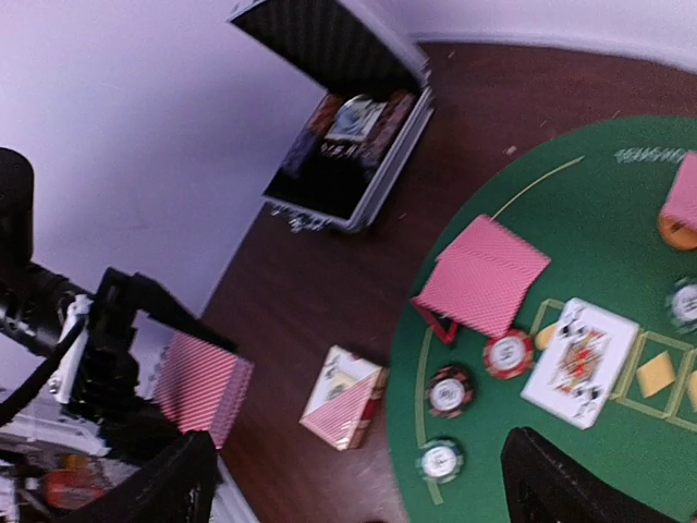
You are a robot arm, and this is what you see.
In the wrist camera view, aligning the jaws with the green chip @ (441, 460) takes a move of 72mm to the right and 180mm down.
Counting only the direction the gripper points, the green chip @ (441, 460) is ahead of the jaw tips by 122mm.
